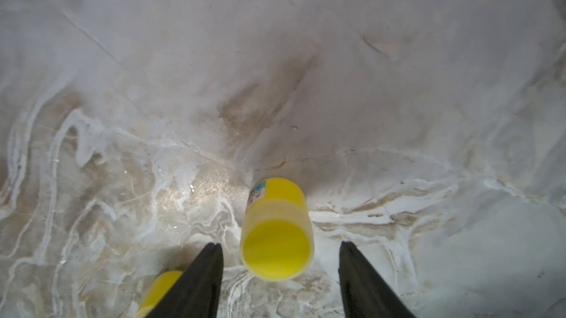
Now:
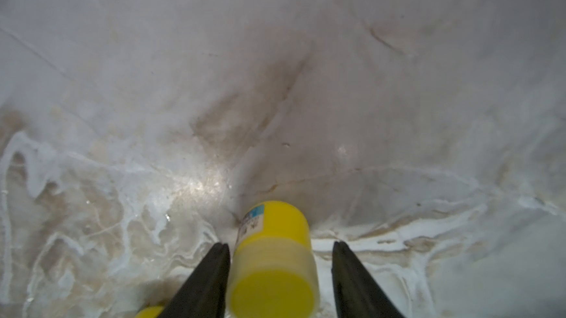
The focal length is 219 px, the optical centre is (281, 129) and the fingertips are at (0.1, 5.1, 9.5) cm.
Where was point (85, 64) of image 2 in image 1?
[138, 55]
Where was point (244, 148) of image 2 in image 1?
[260, 129]
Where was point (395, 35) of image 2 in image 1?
[383, 42]
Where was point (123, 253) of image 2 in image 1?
[151, 219]
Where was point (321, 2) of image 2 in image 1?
[325, 15]
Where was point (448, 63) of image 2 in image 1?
[424, 65]
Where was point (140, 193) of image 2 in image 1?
[171, 165]
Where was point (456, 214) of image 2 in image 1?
[433, 192]
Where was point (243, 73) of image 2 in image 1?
[263, 67]
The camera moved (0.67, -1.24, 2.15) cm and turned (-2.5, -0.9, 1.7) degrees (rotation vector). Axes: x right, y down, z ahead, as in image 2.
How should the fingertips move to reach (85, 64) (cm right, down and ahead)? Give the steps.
In image 1: (138, 55)
Lens distortion: small
Without the rotation = (138, 55) rotated by (2.5, 0.9, -1.7) degrees = (138, 49)
Parallax in x = 138 - 85 = 53 px
Pixels from centre = 138 - 281 = -143 px
Depth = (focal length × move right - pixels from centre × move ahead) / parallax = (219 × 0.67 - (-143) × 2.15) / 53 = (146.73 - (-307.45)) / 53 = 454.18 / 53 = 8.6 cm
Right of the camera = (x - centre x) × depth / focal length = (85 - 281) × 8.6 / 219 = -7.7 cm
Down from the camera = (y - centre y) × depth / focal length = (64 - 129) × 8.6 / 219 = -2.6 cm
From the fingertips = (right, down, depth) - fingertips = (-7.7, -2.6, 8.6) - (0.1, 5.1, 9.5) = (-7.8, -7.7, -0.9) cm
Between the fingers? no
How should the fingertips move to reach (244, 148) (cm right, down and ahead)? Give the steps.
In image 1: (260, 129)
Lens distortion: small
Without the rotation = (260, 129) rotated by (2.5, 0.9, -1.7) degrees = (263, 120)
Parallax in y = 120 - 148 = -28 px
Pixels from centre = 120 - 129 = -9 px
Depth = (focal length × move down - pixels from centre × move ahead) / parallax = (219 × (-1.24) - (-9) × 2.15) / (-28) = (-271.56 - (-19.35)) / (-28) = -252.21 / (-28) = 9.0 cm
Right of the camera = (x - centre x) × depth / focal length = (244 - 281) × 9.0 / 219 = -1.5 cm
Down from the camera = (y - centre y) × depth / focal length = (148 - 129) × 9.0 / 219 = 0.8 cm
From the fingertips = (right, down, depth) - fingertips = (-1.5, 0.8, 9.0) - (0.1, 5.1, 9.5) = (-1.6, -4.3, -0.5) cm
Between the fingers? no
